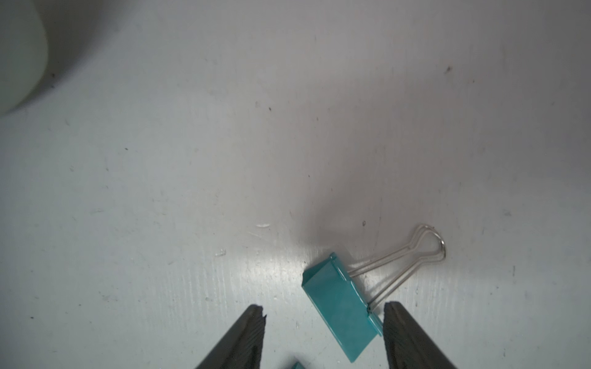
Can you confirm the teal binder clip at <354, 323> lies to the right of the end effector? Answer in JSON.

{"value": true}

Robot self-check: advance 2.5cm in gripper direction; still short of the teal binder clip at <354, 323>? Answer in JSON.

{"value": false}

